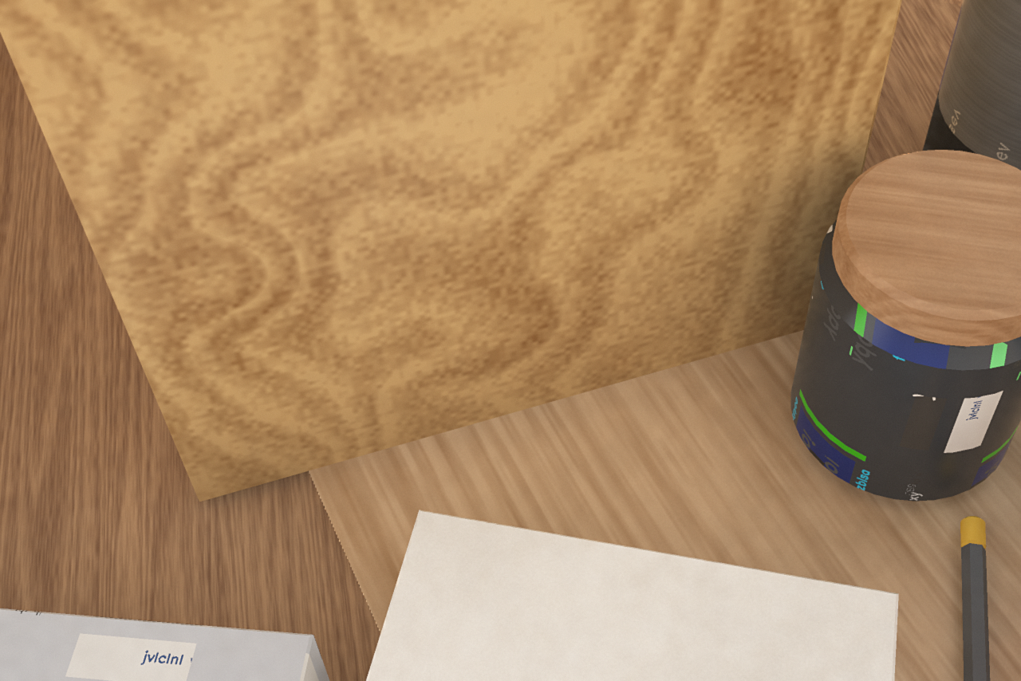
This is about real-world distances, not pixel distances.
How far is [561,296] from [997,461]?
0.484 feet

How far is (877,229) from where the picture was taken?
1.223ft

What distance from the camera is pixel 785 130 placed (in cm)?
38.9

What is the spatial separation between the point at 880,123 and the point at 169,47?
330 mm

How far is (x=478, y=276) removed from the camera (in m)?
0.395

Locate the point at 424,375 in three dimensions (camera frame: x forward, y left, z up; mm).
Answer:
(424, 27, -11)

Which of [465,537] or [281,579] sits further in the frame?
[281,579]

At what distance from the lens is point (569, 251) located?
0.400 m

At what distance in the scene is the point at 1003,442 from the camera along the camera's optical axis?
40.8 cm

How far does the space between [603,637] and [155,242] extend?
6.33 inches

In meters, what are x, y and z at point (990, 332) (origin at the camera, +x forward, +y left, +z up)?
(0.357, -0.129, 0.002)

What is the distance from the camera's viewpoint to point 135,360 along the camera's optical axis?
47.8 cm

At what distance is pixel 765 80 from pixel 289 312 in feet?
0.493

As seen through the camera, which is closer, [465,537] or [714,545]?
[465,537]

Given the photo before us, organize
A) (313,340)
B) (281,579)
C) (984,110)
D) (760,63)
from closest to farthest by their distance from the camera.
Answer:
1. (760,63)
2. (313,340)
3. (281,579)
4. (984,110)

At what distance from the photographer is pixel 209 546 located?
0.428 m

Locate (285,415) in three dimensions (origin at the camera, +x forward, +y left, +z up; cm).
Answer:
(41.6, 7.1, -2.3)

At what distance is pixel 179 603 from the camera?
1.365ft

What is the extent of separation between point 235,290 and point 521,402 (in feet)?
0.394

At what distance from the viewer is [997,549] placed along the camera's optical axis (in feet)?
1.356

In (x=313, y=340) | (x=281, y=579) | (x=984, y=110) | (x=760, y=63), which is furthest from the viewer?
(x=984, y=110)

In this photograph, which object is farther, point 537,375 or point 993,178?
point 537,375

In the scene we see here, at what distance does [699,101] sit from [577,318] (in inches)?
3.46
